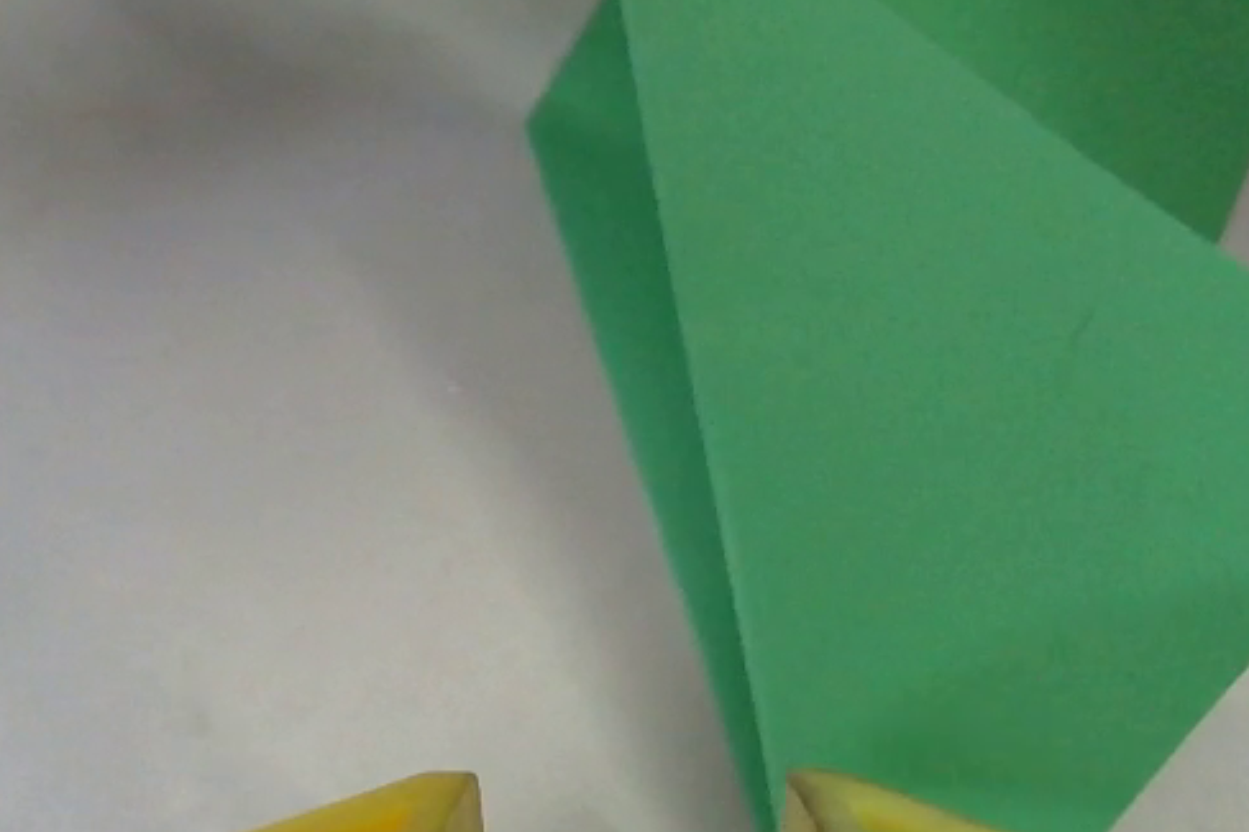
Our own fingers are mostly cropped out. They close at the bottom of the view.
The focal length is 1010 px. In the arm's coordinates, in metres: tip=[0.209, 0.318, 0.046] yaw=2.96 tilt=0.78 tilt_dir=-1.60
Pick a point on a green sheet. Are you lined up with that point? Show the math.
Green sheet: pixel (955, 416)
Where the gripper would land, going straight down: (669, 815)
Error right in the image ≈ 0.039 m
Error up in the image ≈ 0.051 m
Image right, in the arm's axes = (cos(yaw), sin(yaw)) = (cos(2.96), sin(2.96)) = (-0.984, 0.181)
Image up, in the arm's axes = (-sin(yaw), cos(yaw)) = (-0.181, -0.984)
Move = error right × image right + error up × image up = 0.039 × (-0.984, 0.181) + 0.051 × (-0.181, -0.984) = (-0.048, -0.043) m
Target = tip + move = (0.209, 0.318) + (-0.048, -0.043) = (0.161, 0.275) m
Distance to move = √((-0.048)² + (-0.043)²) = 0.064 m
Lined up (within 0.02 m)? 0.064 ≥ 0.02, so no
